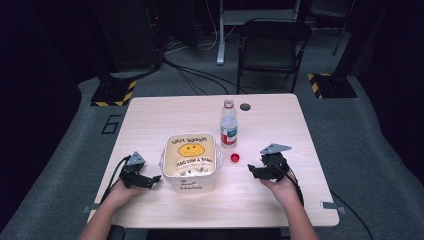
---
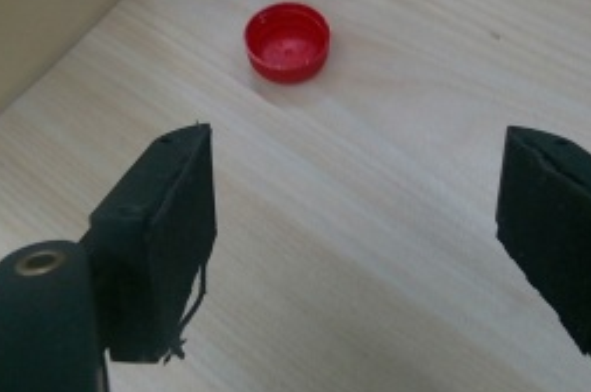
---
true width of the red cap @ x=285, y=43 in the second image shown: 1.3 inches
